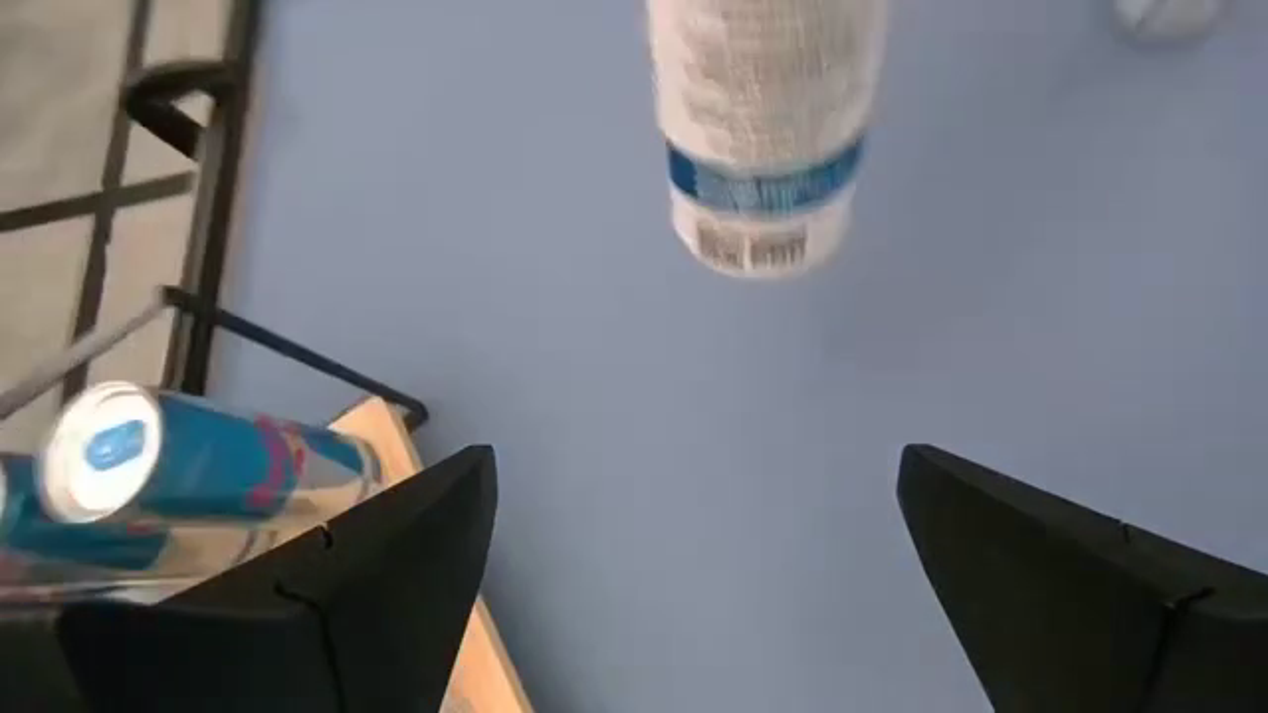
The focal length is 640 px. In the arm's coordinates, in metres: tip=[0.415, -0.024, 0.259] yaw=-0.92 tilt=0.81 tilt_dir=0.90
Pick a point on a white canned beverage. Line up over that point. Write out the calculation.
White canned beverage: pixel (767, 62)
Spot straight below the gripper: (785, 598)
Gap right in the picture ≈ 0.020 m (as if seen from straight overhead; perspective puts the point's pixel left of the landing spot)
Gap up in the picture ≈ 0.100 m
Picture right, in the arm's axes = (cos(yaw), sin(yaw)) = (cos(-0.92), sin(-0.92)) = (0.606, -0.796)
Picture up, in the arm's axes = (-sin(yaw), cos(yaw)) = (0.796, 0.606)
Move = gap right * picture right + gap up * picture up = 0.020 * (0.606, -0.796) + 0.100 * (0.796, 0.606) = (0.092, 0.045) m
New position = tip + move = (0.415, -0.024) + (0.092, 0.045) = (0.507, 0.021) m
Length of the move = sqrt(0.092^2 + 0.045^2) = 0.102 m
Lined up before moving (within 0.02 m)? 0.102 >= 0.02, so no
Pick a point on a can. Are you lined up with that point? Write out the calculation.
Can: pixel (155, 458)
Spot straight below the gripper: (785, 598)
Gap right in the picture ≈ -0.208 m
Gap up in the picture ≈ 0.036 m
Picture right, in the arm's axes = (cos(yaw), sin(yaw)) = (cos(-0.92), sin(-0.92)) = (0.606, -0.796)
Picture up, in the arm's axes = (-sin(yaw), cos(yaw)) = (0.796, 0.606)
Move = gap right * picture right + gap up * picture up = -0.208 * (0.606, -0.796) + 0.036 * (0.796, 0.606) = (-0.097, 0.187) m
New position = tip + move = (0.415, -0.024) + (-0.097, 0.187) = (0.318, 0.163) m
Length of the move = sqrt((-0.097)^2 + 0.187^2) = 0.211 m
Lined up (within 0.02 m)? 0.211 >= 0.02, so no
